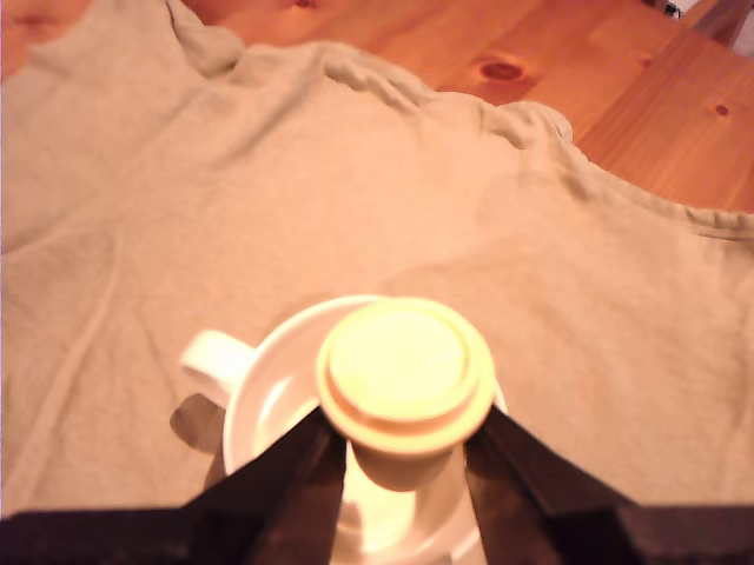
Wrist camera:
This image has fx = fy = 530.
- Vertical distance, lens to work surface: 22.9 cm
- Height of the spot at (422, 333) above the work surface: 12.8 cm
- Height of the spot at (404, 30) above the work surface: 0.0 cm
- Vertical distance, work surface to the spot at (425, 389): 13.2 cm
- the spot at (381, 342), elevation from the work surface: 12.7 cm
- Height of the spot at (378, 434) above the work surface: 12.8 cm
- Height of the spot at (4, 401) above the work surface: 0.0 cm
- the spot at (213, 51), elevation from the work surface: 1.6 cm
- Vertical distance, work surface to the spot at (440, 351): 13.0 cm
